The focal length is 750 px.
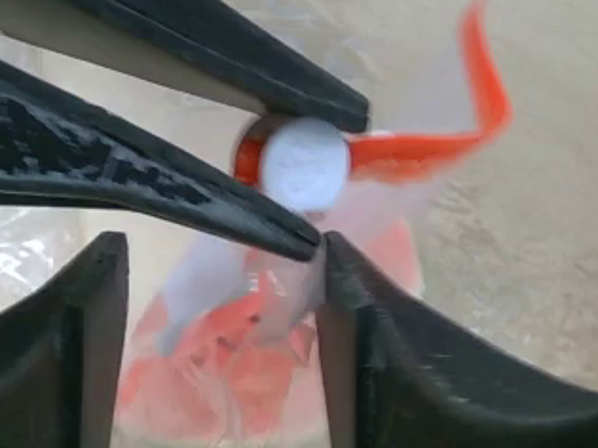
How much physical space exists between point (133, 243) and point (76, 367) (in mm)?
327

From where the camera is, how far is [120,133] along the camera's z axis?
8.4cm

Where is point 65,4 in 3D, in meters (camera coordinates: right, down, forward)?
(-0.026, -0.025, 0.080)

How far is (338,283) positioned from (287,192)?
22 millimetres

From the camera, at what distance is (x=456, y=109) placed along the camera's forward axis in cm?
46.7

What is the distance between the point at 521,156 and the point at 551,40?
0.086m

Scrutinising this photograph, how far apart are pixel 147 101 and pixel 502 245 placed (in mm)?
226

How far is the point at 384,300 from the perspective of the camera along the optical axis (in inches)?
4.29

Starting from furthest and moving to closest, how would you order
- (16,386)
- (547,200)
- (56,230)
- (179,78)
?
(547,200)
(56,230)
(179,78)
(16,386)

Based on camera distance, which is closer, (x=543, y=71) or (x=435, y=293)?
(x=435, y=293)

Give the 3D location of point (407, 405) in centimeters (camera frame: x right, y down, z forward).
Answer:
(1.1, 1.9, 8.0)

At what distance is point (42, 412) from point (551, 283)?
1.299ft

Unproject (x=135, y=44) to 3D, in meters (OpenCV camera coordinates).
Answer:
(-0.020, -0.022, 0.089)

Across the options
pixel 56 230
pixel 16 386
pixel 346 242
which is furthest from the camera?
pixel 56 230

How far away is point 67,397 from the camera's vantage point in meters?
0.097

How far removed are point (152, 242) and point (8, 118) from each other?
1.162ft

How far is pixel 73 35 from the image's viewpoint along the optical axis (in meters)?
0.094

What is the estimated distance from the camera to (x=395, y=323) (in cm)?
10.0

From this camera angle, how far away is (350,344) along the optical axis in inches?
4.44

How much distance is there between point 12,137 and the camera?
0.074 m

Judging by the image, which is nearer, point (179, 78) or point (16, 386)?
point (16, 386)

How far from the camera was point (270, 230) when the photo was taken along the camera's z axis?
10.6 cm

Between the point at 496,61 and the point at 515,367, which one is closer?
the point at 515,367
